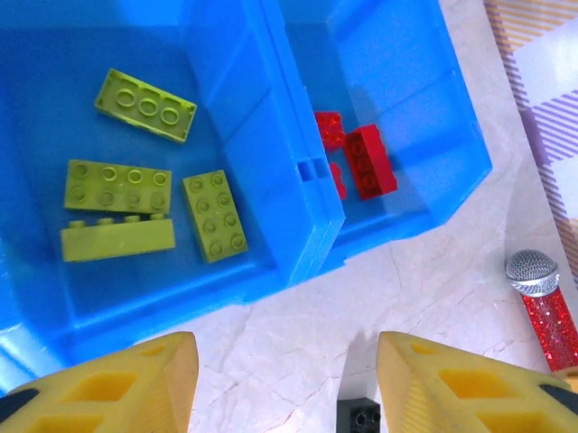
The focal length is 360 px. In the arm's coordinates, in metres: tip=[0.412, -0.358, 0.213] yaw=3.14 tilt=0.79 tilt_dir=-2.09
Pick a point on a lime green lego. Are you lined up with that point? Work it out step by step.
Lime green lego: at (129, 99)
Spot straight below the gripper: (185, 320)
Offset right in the picture ≈ -0.040 m
Offset up in the picture ≈ 0.153 m
Picture right, in the arm's axes = (cos(yaw), sin(yaw)) = (cos(3.14), sin(3.14)) = (-1.000, 0.002)
Picture up, in the arm's axes = (-sin(yaw), cos(yaw)) = (-0.002, -1.000)
Move = offset right × picture right + offset up × picture up = -0.040 × (-1.000, 0.002) + 0.153 × (-0.002, -1.000) = (0.040, -0.153) m
Goal = tip + move = (0.412, -0.358) + (0.040, -0.153) = (0.452, -0.511) m
Distance to move = √(0.040² + (-0.153)²) = 0.158 m
Lined up (within 0.02 m)? 0.158 ≥ 0.02, so no
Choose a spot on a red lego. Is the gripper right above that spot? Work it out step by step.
Red lego: at (368, 160)
Spot straight below the gripper: (185, 320)
Offset right in the picture ≈ 0.159 m
Offset up in the picture ≈ 0.132 m
Picture right, in the arm's axes = (cos(yaw), sin(yaw)) = (cos(3.14), sin(3.14)) = (-1.000, 0.002)
Picture up, in the arm's axes = (-sin(yaw), cos(yaw)) = (-0.002, -1.000)
Move = offset right × picture right + offset up × picture up = 0.159 × (-1.000, 0.002) + 0.132 × (-0.002, -1.000) = (-0.159, -0.132) m
Goal = tip + move = (0.412, -0.358) + (-0.159, -0.132) = (0.253, -0.490) m
Distance to move = √((-0.159)² + (-0.132)²) = 0.207 m
Lined up (within 0.02 m)? 0.207 ≥ 0.02, so no
